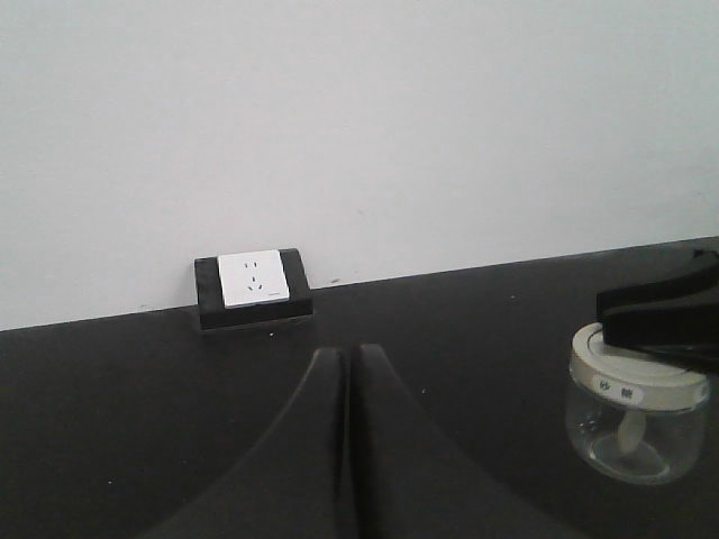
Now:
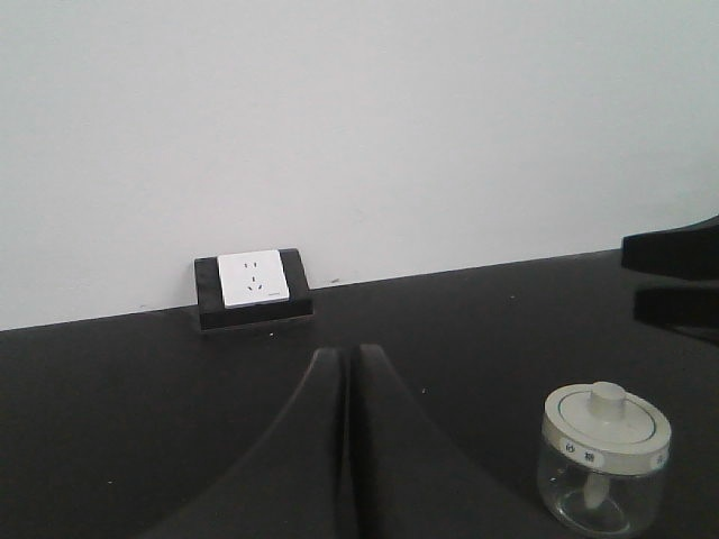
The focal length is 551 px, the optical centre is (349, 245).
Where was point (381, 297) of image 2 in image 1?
[381, 297]
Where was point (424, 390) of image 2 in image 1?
[425, 389]
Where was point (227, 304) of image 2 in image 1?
[227, 304]
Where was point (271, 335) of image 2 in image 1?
[271, 335]
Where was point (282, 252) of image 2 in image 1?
[282, 252]
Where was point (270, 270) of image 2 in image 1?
[270, 269]
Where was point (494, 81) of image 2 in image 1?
[494, 81]
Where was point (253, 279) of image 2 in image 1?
[253, 278]
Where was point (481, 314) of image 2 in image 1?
[481, 314]
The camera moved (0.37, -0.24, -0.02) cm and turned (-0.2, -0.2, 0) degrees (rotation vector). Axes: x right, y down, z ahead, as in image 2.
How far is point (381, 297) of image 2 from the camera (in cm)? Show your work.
Same point in image 1: (381, 297)
Lens distortion: small
Corrected for the turn = (381, 297) rotated by (0.2, 0.2, 0) degrees = (383, 295)
Disparity in x = 383 - 381 = 2 px, too small to triangulate
Estimated depth: about 81.7 cm
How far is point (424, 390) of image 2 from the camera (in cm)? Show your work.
Same point in image 1: (425, 389)
Lens distortion: small
Corrected for the turn = (425, 389) rotated by (0.2, 0.2, 0) degrees = (427, 387)
Disparity in x = 427 - 424 = 3 px, too small to triangulate
Estimated depth: about 57.5 cm
